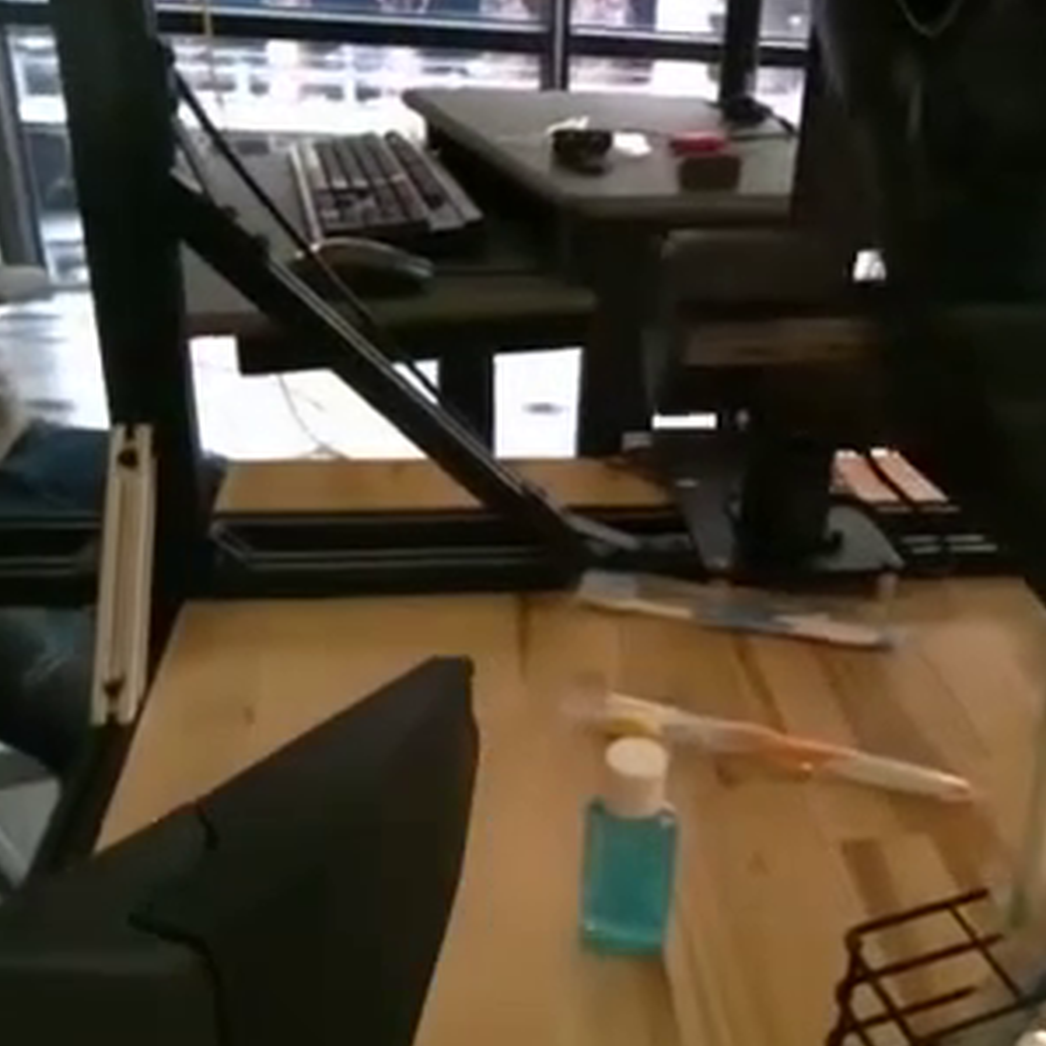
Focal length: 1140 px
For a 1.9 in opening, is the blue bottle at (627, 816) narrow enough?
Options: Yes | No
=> Yes
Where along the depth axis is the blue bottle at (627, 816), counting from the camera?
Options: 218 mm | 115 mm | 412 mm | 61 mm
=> 412 mm
